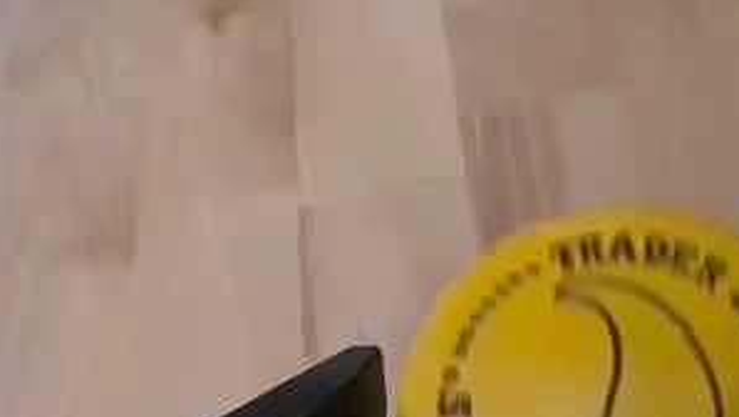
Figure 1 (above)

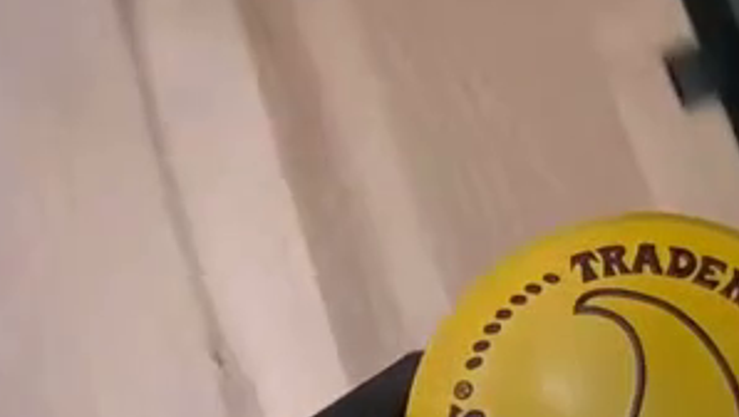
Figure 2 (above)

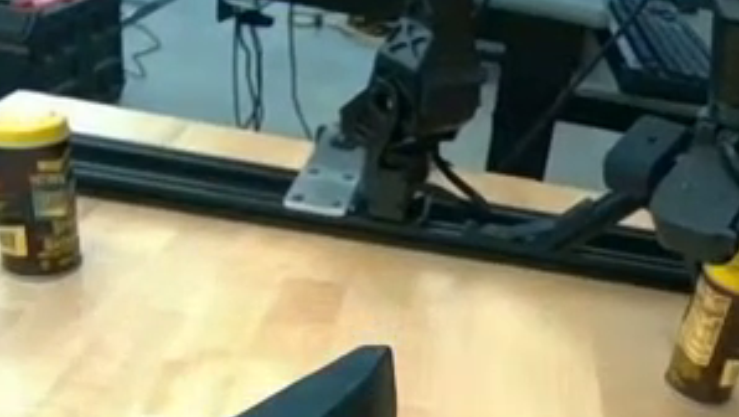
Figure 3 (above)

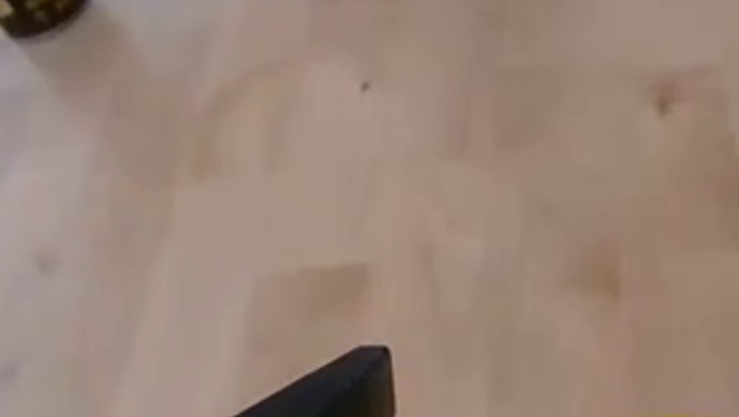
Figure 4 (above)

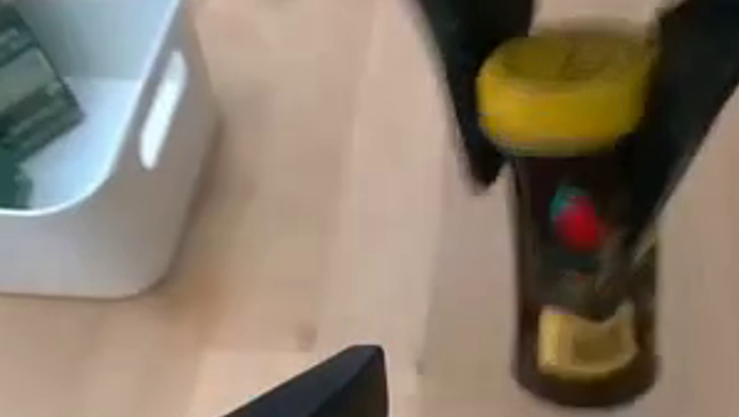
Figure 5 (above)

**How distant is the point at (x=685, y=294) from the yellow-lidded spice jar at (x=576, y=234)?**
About 16.9 cm.

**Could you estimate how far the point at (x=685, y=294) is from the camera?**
About 34.3 cm.

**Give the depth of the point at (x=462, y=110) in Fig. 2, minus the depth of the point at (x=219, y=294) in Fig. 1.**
11.6 cm.

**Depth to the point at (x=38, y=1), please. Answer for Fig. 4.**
About 46.2 cm.

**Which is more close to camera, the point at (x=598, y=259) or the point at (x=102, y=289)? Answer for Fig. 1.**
The point at (x=598, y=259).

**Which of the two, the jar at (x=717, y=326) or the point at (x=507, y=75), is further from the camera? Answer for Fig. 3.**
The point at (x=507, y=75).

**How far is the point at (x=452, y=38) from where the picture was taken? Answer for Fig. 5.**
About 21.1 cm.

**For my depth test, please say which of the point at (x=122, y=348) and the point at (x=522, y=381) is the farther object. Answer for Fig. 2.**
The point at (x=122, y=348).

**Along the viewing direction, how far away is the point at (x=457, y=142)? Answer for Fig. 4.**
About 33.1 cm.

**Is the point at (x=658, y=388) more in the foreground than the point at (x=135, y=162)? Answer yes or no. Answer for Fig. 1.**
Yes.

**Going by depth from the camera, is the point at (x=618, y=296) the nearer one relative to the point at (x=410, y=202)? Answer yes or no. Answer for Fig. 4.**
Yes.

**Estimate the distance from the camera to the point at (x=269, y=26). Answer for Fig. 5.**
About 47.0 cm.

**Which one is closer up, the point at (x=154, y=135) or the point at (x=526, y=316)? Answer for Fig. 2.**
The point at (x=526, y=316).

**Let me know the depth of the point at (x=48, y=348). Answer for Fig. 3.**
About 53.3 cm.

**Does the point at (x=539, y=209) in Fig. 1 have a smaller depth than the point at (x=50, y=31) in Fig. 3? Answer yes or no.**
Yes.

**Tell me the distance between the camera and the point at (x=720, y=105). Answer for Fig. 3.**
About 43.8 cm.

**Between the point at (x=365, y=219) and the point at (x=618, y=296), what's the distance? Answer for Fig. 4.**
About 10.7 cm.

